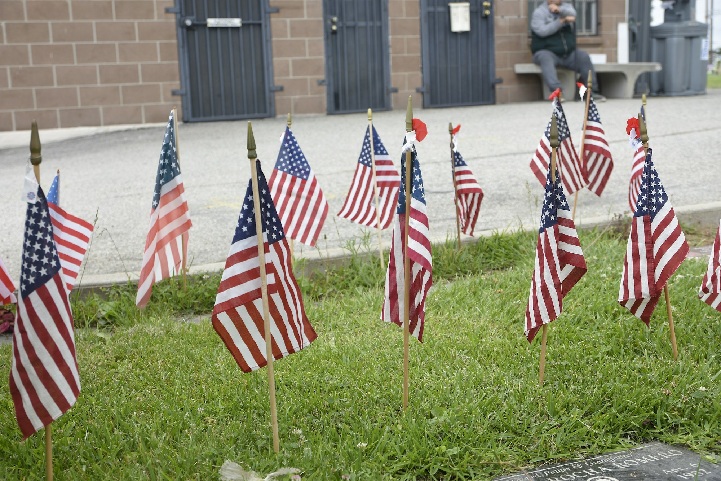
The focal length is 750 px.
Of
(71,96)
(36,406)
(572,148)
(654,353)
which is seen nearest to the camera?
(36,406)

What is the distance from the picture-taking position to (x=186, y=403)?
345cm

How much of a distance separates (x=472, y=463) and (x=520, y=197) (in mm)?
4807

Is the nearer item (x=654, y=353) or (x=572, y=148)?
(x=654, y=353)

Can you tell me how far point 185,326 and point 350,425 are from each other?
1.63 metres

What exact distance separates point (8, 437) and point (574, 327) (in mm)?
2882

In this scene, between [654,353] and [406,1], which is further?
[406,1]

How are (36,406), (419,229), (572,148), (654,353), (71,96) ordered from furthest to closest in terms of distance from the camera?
(71,96) → (572,148) → (654,353) → (419,229) → (36,406)

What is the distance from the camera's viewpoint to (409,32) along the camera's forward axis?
15.8 m

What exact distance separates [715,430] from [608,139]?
787cm

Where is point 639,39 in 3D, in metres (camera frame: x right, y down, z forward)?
(6.66, -4.79, 18.02)

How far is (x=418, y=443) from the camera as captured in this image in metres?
3.04

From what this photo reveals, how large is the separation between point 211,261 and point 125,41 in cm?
977

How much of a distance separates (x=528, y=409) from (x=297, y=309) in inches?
43.7

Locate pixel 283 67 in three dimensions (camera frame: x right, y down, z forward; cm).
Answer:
(-155, -346, 1507)

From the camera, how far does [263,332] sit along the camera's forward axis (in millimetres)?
3135

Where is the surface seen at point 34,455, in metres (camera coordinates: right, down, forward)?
(-1.34, 0.88, 3.09)

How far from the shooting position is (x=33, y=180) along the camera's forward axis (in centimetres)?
270

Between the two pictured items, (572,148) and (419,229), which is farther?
(572,148)

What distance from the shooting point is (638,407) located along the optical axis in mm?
3303

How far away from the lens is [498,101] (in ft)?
55.4

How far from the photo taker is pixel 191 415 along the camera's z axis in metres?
3.36

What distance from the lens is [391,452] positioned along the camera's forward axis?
3.01m
